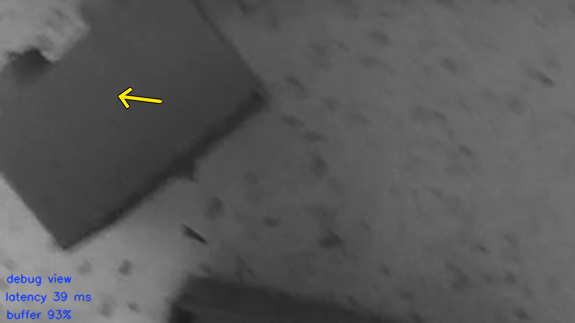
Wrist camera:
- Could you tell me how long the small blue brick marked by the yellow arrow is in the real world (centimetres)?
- 3.1 centimeters.
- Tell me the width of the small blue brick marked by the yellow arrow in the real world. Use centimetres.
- 2.0 centimeters.
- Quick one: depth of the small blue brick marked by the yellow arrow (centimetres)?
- 11.0 centimeters.
